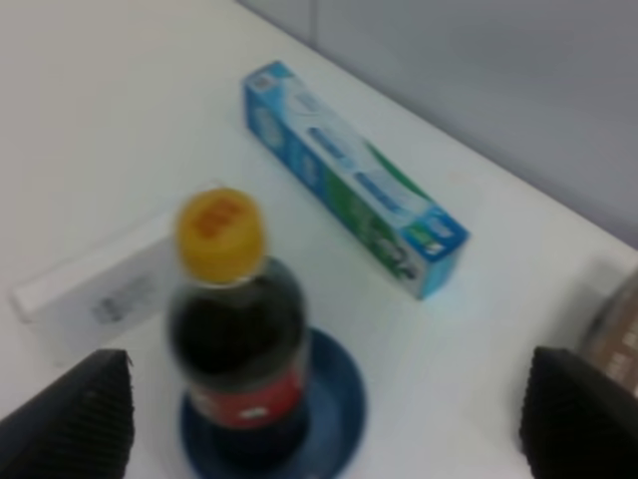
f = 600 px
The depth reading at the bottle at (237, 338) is 22.4 cm.
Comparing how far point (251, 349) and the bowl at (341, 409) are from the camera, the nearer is point (251, 349).
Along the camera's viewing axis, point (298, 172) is 51.2 cm out.
